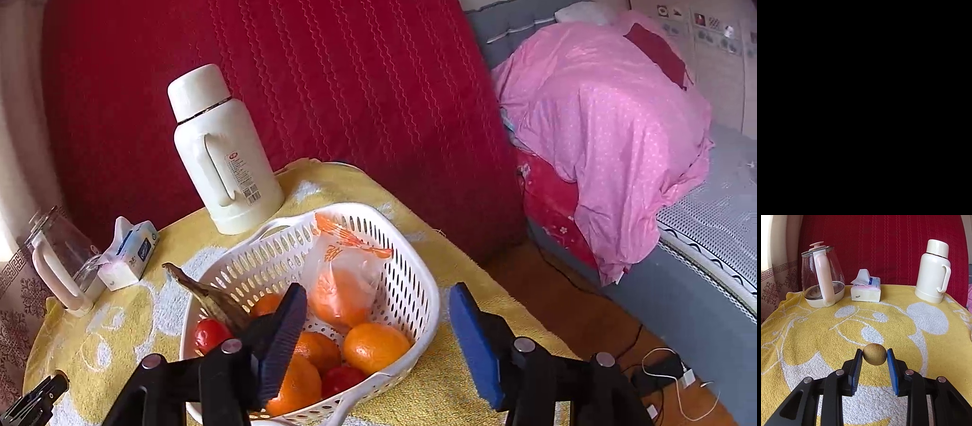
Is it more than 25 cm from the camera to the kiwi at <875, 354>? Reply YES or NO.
NO.
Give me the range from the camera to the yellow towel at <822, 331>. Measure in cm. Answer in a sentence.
The range from the camera to the yellow towel at <822, 331> is 22.8 cm.
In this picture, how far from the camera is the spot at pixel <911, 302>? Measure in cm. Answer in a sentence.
The camera is separated from the spot at pixel <911, 302> by 34.2 cm.
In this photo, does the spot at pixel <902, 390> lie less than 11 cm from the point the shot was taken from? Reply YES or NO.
YES.
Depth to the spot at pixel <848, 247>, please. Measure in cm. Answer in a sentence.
Seen from the camera, the spot at pixel <848, 247> lies at a depth of 70.5 cm.
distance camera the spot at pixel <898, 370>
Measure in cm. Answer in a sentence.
In this image, the depth of the spot at pixel <898, 370> is roughly 7.7 cm.
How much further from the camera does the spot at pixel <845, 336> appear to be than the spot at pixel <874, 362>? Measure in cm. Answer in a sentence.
The camera's distance to the spot at pixel <845, 336> is greater than its distance to the spot at pixel <874, 362> by 10.7 cm.
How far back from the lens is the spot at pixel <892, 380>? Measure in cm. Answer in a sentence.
Looking through the camera, the spot at pixel <892, 380> is about 7.4 cm away.
